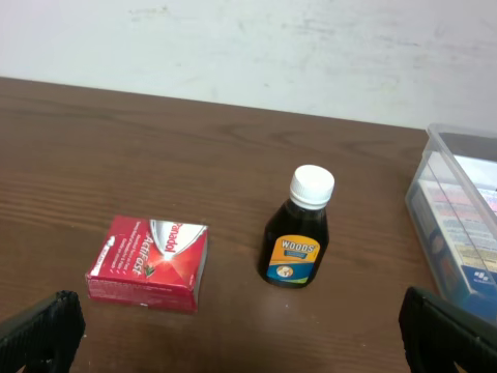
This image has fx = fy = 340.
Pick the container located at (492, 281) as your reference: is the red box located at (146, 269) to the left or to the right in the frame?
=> left
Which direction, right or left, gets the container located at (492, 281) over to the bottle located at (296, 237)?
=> left
